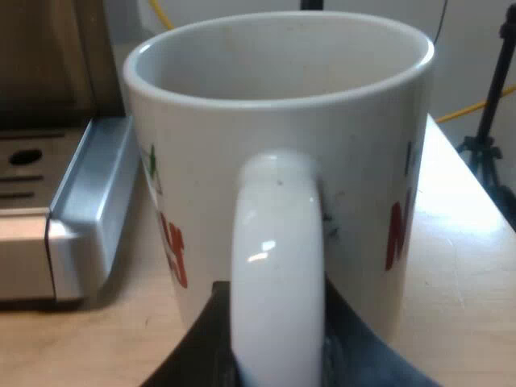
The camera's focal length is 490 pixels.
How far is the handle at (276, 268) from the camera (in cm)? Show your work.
Real size ≈ 1.7 cm
Endpoints: (232, 268), (324, 268)
Apparent size = 324 − 232 = 92 px
Depth = focal length × real size ÷ apparent size = 490 × 1.7 ÷ 92 = 9.1 cm
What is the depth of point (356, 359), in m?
0.07
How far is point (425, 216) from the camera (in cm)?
34.9
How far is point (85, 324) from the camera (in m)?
0.27
